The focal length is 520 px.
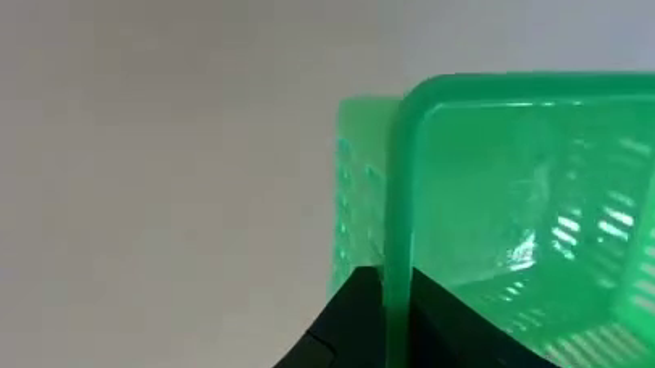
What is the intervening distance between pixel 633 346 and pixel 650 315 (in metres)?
0.015

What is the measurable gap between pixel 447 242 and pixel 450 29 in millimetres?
125

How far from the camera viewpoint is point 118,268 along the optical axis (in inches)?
8.83

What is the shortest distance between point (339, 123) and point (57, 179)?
119 mm

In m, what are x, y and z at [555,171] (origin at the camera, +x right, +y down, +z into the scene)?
(0.081, -0.004, 0.183)

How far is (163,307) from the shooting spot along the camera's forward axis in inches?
9.21

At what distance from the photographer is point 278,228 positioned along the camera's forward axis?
24.6 cm

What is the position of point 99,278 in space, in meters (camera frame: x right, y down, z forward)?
(-0.096, 0.040, 0.222)

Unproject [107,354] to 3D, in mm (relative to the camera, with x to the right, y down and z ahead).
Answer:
(-96, 75, 230)

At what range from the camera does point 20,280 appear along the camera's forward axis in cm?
21.2

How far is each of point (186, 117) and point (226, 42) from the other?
1.38 inches

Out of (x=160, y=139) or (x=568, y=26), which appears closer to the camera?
(x=160, y=139)

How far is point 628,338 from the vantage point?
193 mm

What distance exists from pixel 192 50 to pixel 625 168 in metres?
0.175

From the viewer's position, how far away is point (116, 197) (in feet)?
0.719

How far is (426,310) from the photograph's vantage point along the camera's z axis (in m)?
0.082

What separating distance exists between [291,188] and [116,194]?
0.244 feet

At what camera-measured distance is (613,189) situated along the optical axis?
19.1 centimetres

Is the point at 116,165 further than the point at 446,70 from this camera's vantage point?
No

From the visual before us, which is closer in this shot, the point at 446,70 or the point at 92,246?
the point at 92,246

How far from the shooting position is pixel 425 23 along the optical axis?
0.252 metres
